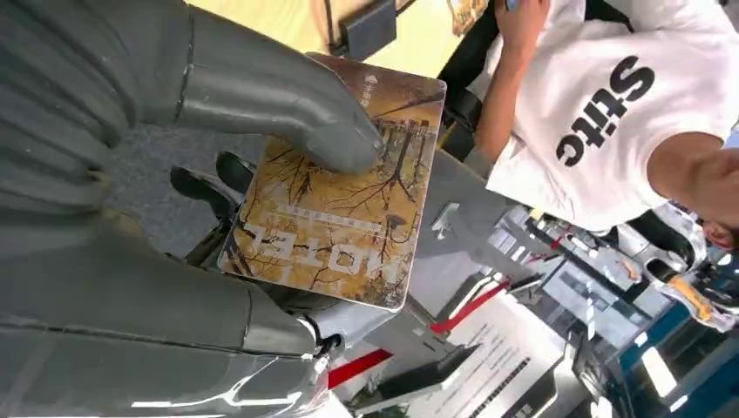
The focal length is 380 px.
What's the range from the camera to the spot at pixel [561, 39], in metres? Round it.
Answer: About 0.77 m
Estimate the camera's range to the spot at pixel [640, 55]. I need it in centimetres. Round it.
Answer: About 69 cm
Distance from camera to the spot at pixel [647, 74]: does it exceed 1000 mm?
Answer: No
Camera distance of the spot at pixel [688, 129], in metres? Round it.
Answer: About 0.66 m
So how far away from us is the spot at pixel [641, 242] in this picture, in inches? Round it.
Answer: About 61 in
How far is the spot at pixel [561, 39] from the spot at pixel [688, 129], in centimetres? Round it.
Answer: About 29 cm
